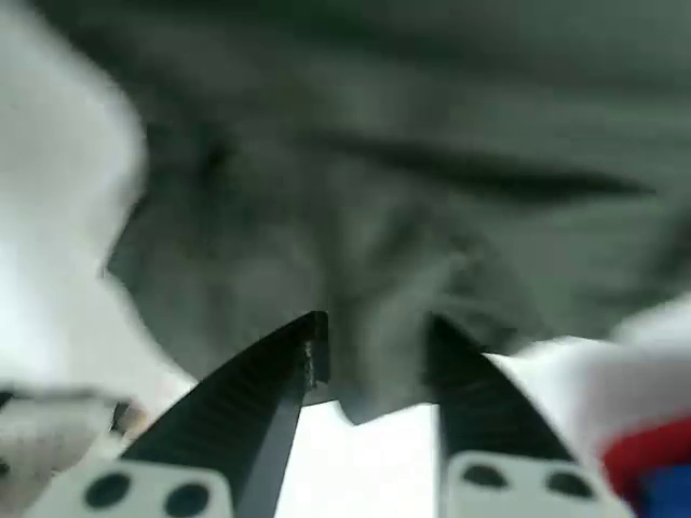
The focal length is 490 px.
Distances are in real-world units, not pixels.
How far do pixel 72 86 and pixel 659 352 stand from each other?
234mm

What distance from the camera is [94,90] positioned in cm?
16.0

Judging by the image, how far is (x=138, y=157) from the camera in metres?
0.17

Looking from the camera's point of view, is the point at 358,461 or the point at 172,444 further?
the point at 358,461

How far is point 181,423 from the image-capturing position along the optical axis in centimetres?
8.8

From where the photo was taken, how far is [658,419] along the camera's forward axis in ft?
0.68

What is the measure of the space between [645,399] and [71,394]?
25.4 cm

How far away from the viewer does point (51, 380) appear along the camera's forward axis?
0.743ft

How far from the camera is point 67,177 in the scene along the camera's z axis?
0.18 meters

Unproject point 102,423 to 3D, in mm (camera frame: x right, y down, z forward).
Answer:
(-112, 79, 230)

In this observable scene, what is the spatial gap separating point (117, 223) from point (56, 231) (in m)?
0.03

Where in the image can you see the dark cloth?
(377, 194)

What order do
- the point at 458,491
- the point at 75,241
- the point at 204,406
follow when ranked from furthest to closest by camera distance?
the point at 75,241 > the point at 204,406 > the point at 458,491

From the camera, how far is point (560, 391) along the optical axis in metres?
0.21

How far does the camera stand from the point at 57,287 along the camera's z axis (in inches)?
7.88

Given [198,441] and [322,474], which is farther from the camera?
[322,474]

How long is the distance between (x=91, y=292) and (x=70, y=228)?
2.9 centimetres

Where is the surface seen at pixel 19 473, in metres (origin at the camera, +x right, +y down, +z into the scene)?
(-0.151, 0.103, 0.230)
